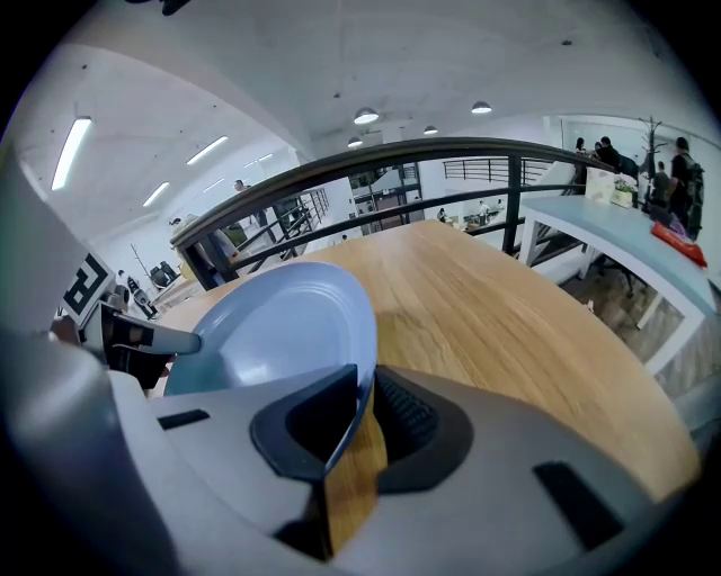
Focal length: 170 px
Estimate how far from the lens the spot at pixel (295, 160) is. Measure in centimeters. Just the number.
366.2
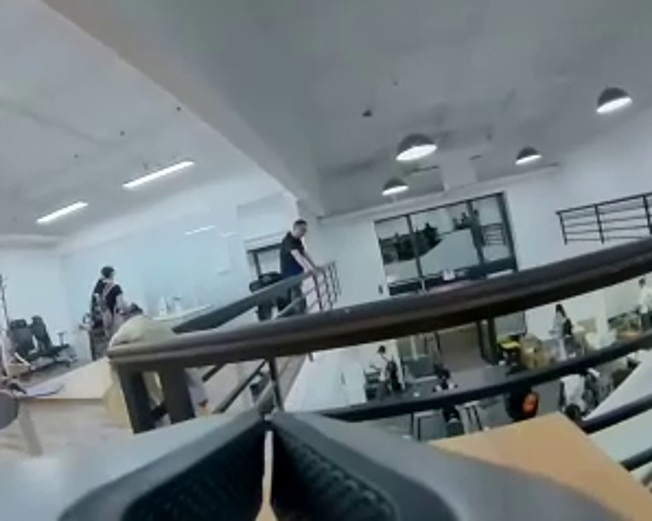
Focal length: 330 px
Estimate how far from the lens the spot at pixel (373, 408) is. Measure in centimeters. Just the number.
70.7
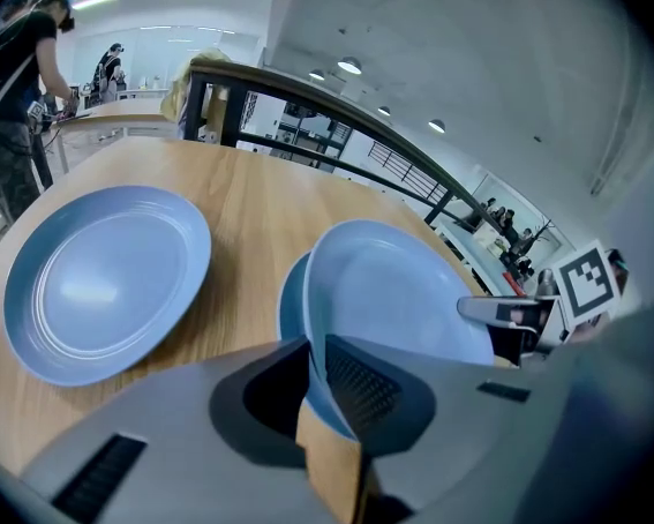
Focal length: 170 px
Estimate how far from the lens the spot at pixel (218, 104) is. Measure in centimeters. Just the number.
41.9
